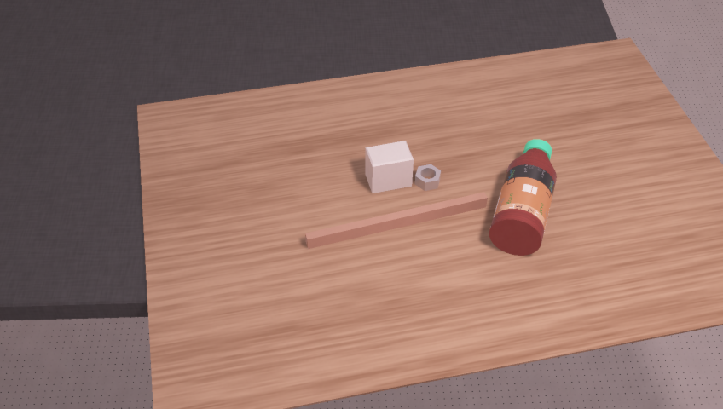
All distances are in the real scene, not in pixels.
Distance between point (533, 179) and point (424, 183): 12.0 centimeters
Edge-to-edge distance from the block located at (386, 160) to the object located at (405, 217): 4.3 centimeters
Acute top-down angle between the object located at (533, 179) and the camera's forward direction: 18°
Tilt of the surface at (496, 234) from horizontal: 90°
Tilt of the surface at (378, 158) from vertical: 90°
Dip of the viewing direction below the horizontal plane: 47°
